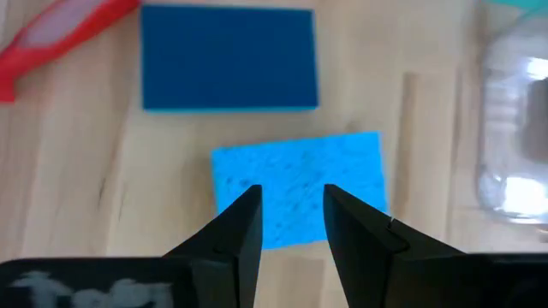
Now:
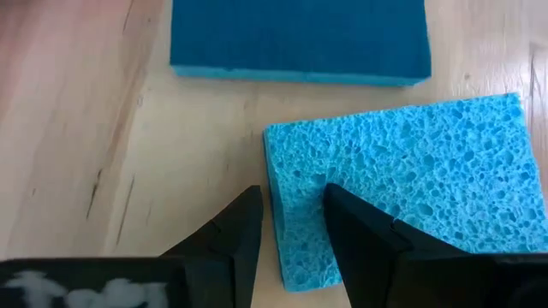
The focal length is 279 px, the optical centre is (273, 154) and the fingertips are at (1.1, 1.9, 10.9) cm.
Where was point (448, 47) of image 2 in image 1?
[339, 82]
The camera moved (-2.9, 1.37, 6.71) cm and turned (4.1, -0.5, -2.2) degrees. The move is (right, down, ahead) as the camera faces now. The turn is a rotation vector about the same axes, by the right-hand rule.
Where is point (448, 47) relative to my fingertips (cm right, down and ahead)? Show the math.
In image 1: (339, 82)
Lens distortion: small
Without the rotation = (339, 82) rotated by (-4.1, 0.5, 2.2) degrees = (343, 105)
Shift in x = 343 - 448 = -105 px
Pixels from centre = 343 - 273 = 70 px
Depth = (focal length * move right - pixels from centre * move ahead) / shift = (279 * (-2.9) - 70 * 6.71) / (-105) = (-809.1 - 469.7) / (-105) = -1278.8 / (-105) = 12.2 cm
Right of the camera ~ 7.8 cm
Down from the camera ~ -4.8 cm
Offset = (right, down, depth) - fingertips = (7.8, -4.8, 12.2) - (1.1, 1.9, 10.9) = (6.7, -6.7, 1.3) cm
Between the fingers? no
